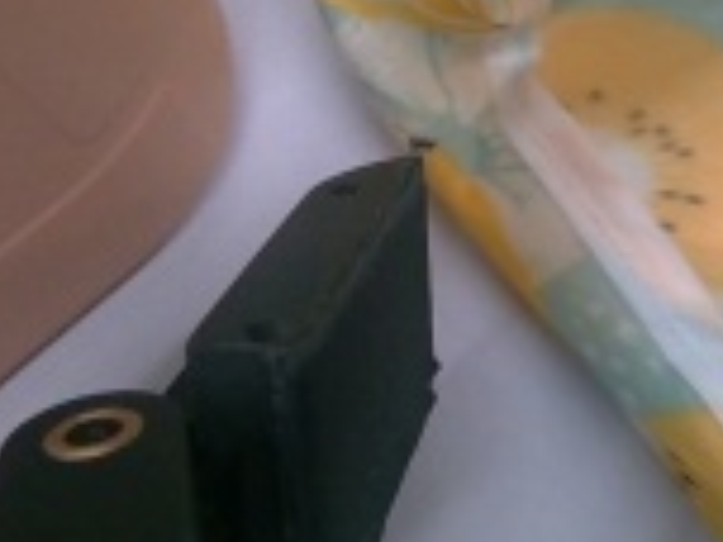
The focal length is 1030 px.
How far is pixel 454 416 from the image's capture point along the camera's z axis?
120mm

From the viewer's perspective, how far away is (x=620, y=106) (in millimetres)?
112

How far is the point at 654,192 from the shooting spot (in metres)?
0.105

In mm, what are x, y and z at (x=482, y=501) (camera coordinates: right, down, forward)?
(14, 25, 116)

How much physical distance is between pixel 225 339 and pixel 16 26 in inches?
1.50

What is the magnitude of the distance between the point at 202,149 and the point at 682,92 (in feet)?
0.182

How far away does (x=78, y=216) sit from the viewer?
115 mm

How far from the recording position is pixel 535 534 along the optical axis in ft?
0.371

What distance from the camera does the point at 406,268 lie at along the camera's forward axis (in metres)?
0.089

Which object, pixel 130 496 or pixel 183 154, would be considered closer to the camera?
pixel 130 496

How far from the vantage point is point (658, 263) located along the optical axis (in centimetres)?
9.8

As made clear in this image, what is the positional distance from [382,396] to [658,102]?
0.051 metres

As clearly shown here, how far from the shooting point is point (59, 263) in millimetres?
119

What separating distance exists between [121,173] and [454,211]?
3.5 cm

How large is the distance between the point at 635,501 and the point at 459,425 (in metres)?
0.021

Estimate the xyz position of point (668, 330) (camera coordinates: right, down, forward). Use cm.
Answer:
(2.9, 0.6, 9.4)

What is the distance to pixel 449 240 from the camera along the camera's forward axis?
0.113 m

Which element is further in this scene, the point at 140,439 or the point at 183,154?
the point at 183,154

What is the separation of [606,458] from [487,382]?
0.053 feet

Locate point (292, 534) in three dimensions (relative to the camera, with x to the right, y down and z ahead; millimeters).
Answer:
(-4, 17, 70)
